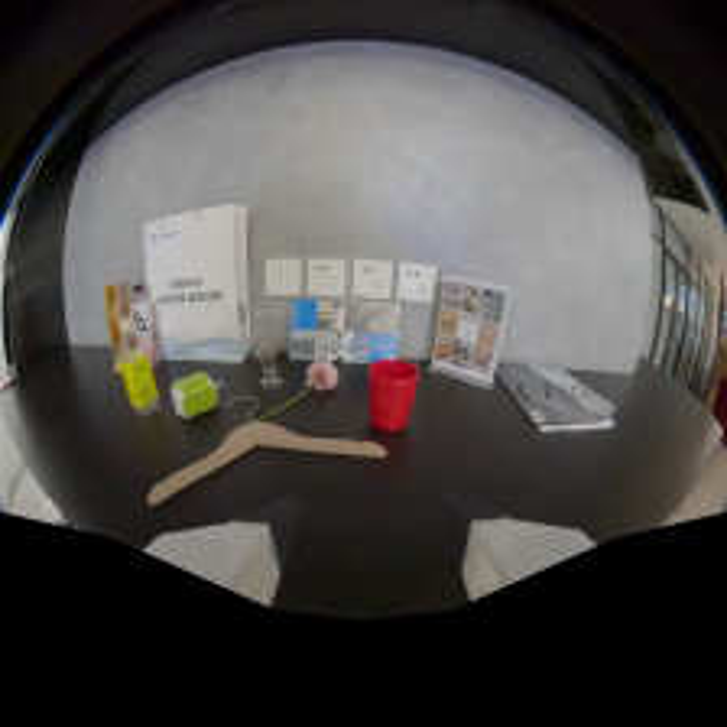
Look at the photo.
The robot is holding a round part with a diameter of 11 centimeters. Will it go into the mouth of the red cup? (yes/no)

No

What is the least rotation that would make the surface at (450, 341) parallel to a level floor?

86°

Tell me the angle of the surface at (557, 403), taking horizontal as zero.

1°

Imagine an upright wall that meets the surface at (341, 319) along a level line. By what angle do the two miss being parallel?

17°

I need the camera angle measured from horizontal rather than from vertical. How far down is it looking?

23°

